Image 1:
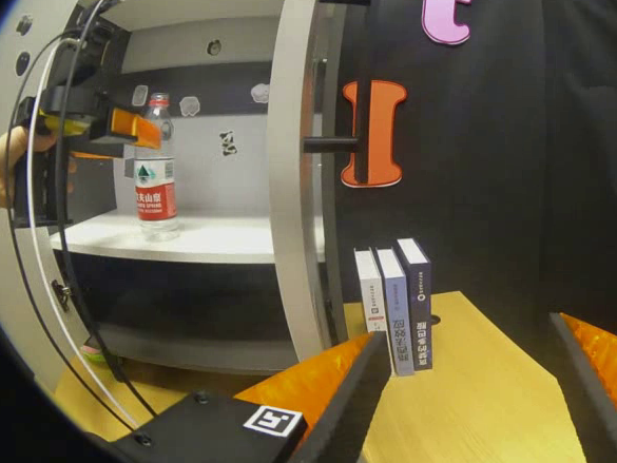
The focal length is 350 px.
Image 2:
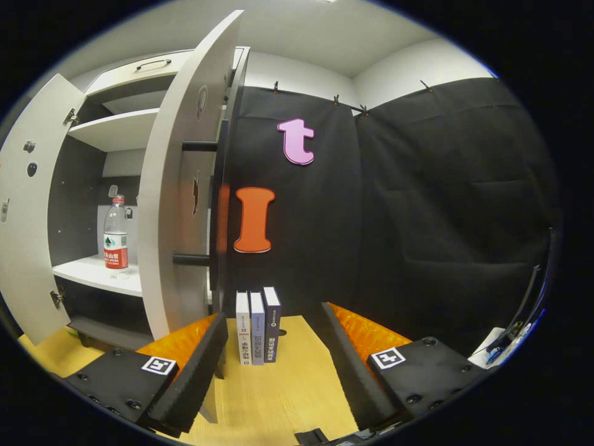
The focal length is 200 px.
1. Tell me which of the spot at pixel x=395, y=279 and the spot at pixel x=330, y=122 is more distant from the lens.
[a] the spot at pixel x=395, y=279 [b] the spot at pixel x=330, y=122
b
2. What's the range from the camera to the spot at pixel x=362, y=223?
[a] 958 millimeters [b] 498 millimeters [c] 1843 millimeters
a
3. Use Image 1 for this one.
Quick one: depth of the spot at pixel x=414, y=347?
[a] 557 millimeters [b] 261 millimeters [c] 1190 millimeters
a
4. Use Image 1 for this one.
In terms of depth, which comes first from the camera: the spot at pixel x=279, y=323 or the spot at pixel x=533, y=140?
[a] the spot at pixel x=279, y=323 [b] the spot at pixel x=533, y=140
a
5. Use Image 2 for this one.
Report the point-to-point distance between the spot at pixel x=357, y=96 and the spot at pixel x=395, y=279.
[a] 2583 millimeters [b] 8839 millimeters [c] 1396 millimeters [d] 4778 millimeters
c
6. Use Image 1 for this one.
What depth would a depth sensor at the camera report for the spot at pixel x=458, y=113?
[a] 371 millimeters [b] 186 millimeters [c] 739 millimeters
c
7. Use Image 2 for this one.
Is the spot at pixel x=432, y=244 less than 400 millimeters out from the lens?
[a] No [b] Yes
a
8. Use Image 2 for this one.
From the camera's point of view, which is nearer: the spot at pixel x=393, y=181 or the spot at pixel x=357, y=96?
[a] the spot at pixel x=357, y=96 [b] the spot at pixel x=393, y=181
b
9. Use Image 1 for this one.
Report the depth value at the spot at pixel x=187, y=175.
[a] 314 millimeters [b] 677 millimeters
b
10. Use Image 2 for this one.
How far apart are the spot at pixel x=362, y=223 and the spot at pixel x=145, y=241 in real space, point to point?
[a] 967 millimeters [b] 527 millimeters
a
